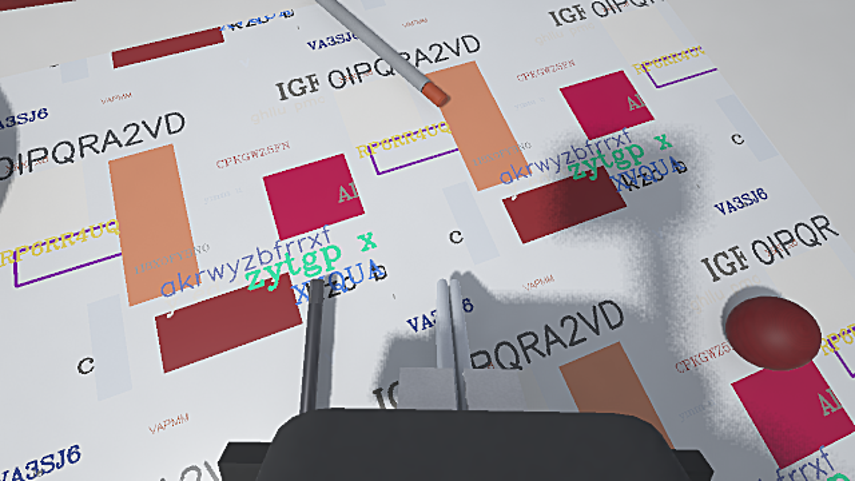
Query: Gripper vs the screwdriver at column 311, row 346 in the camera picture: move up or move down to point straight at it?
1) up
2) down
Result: 2
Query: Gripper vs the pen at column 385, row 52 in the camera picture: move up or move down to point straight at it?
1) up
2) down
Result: 1
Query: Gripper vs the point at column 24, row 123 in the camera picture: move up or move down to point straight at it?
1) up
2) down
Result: 1
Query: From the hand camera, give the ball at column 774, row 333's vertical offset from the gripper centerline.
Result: 0.1in down
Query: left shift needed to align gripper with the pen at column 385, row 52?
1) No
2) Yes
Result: 2
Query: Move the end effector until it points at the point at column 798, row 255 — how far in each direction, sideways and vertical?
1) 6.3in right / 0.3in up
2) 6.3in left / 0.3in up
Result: 1
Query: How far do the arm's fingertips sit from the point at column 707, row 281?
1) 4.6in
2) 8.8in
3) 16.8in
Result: 1
